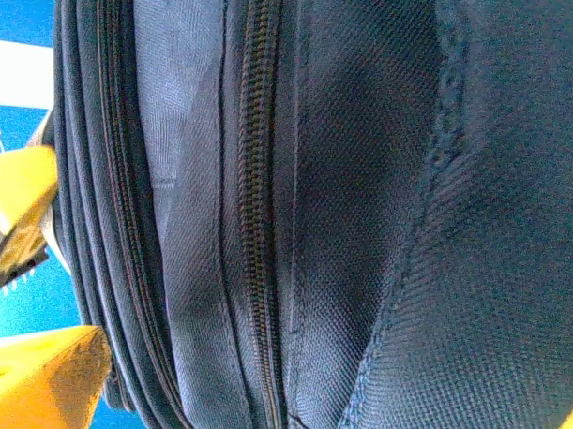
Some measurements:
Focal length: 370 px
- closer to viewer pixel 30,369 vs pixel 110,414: pixel 30,369
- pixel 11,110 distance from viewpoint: 25 inches
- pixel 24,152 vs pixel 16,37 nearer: pixel 24,152
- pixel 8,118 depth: 25 inches
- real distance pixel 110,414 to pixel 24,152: 28 inches
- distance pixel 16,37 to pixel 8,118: 6 inches
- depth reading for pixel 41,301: 26 inches
